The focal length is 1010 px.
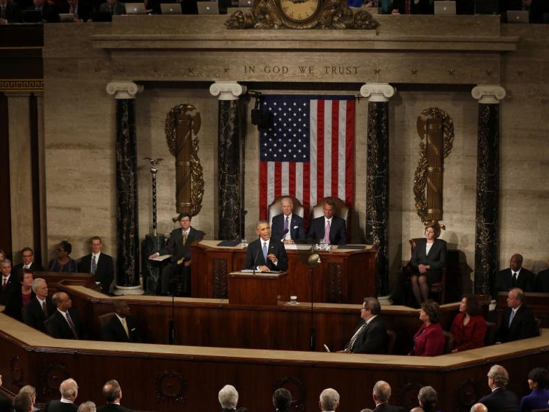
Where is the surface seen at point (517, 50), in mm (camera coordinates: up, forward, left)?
(2451, 15785, -3814)

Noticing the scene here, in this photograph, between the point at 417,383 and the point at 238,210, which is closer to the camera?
the point at 417,383

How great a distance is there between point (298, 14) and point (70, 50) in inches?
157

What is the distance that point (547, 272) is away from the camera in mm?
15518

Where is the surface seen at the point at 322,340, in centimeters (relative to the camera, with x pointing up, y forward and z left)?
(-168, 1260, -59)

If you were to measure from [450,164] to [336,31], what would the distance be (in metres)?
2.94

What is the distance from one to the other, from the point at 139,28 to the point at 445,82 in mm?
4989

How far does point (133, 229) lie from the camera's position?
55.8ft

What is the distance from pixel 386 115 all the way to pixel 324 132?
1257 mm

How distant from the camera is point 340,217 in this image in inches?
642

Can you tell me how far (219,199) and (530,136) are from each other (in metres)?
5.13

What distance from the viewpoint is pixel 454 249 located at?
16.6 m

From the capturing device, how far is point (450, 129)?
650 inches

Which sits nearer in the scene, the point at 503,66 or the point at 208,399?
the point at 208,399

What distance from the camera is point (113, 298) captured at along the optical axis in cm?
1320

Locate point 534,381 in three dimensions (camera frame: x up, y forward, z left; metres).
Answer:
(-1.75, 10.02, -2.59)

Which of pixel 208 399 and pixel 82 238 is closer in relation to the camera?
pixel 208 399

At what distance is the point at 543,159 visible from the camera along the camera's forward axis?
16011mm

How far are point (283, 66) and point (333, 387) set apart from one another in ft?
22.0

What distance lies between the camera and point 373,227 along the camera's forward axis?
16231 mm

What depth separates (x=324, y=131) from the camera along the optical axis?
16.9 metres
